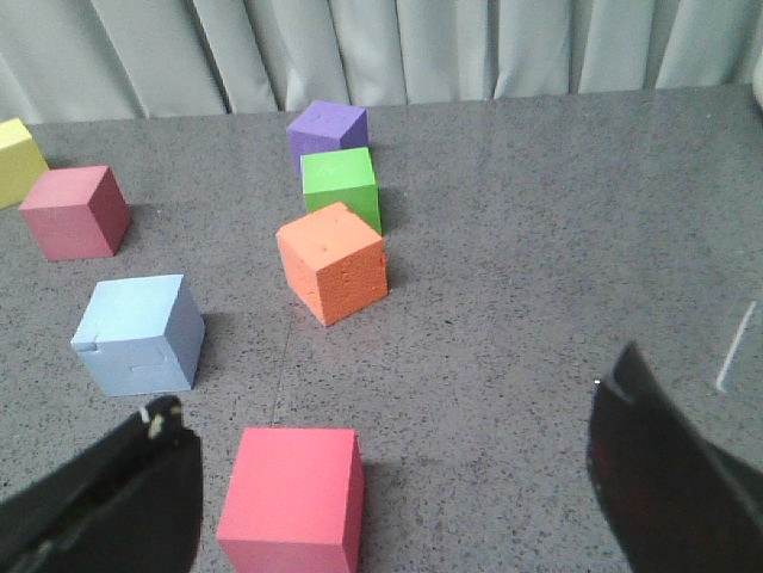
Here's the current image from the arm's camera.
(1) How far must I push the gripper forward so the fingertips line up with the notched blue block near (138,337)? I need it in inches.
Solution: Still 9.7 in.
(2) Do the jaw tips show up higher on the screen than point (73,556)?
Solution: Yes.
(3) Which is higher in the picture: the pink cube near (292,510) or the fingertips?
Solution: The fingertips are higher in the picture.
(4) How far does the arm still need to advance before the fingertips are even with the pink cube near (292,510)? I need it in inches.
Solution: The pink cube near (292,510): 5.2 in.
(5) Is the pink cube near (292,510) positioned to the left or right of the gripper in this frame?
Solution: Confirmed: left.
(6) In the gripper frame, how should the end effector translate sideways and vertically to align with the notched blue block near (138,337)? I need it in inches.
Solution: You'd move 6.3 in left and 4.1 in down.
